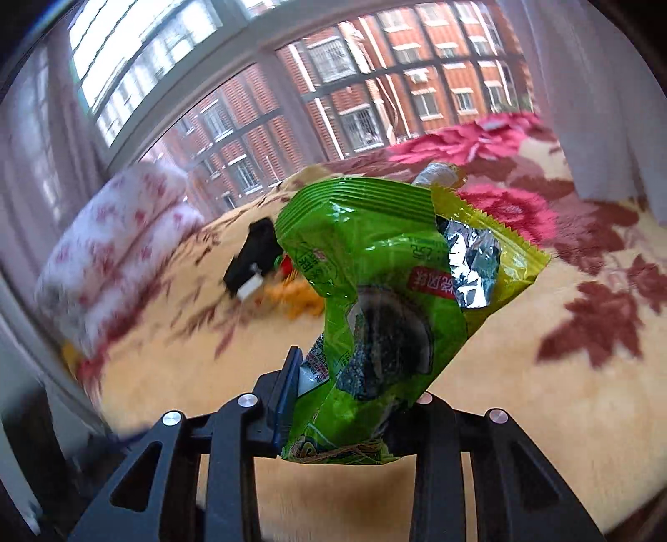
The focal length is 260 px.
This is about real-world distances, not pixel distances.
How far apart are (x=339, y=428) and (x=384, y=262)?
0.163 feet

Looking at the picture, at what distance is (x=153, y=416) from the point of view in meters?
0.20

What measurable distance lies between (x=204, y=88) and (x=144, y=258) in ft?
1.62

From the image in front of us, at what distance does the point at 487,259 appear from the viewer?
6.5 centimetres

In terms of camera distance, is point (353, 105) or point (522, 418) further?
point (353, 105)

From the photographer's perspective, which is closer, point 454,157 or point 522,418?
point 522,418

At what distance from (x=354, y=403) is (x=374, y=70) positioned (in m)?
0.77

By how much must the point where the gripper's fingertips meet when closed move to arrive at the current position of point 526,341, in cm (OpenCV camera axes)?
(12.9, -0.1, 0.9)

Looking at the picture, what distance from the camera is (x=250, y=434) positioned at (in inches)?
2.53

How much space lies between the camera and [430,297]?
0.06 m

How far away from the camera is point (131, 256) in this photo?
52.0cm

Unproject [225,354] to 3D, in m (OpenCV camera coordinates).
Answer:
(-0.120, 0.071, 0.254)

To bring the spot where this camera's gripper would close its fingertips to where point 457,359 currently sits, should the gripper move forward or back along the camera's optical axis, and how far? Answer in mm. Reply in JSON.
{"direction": "forward", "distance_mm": 28}

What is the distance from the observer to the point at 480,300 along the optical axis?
6.2 cm

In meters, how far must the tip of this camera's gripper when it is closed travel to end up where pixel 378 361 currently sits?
0.07

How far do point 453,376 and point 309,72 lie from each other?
2.587 ft

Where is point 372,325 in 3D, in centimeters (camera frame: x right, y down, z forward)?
(0.9, 0.9, 6.4)

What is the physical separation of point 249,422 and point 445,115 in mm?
785

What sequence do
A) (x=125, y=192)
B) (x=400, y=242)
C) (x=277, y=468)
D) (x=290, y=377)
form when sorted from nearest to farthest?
(x=400, y=242)
(x=290, y=377)
(x=277, y=468)
(x=125, y=192)

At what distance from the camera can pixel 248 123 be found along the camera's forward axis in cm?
66.9

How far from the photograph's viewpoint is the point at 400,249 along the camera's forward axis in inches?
2.41

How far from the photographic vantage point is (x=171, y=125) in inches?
22.86

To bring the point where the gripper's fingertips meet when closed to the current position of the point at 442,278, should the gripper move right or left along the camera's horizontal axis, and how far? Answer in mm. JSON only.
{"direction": "right", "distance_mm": 25}

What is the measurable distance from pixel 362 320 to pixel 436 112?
74.8 cm

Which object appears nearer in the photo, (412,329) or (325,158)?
(412,329)

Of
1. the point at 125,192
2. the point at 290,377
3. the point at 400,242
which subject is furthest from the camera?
the point at 125,192

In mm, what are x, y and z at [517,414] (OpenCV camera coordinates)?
(101, 70, 104)
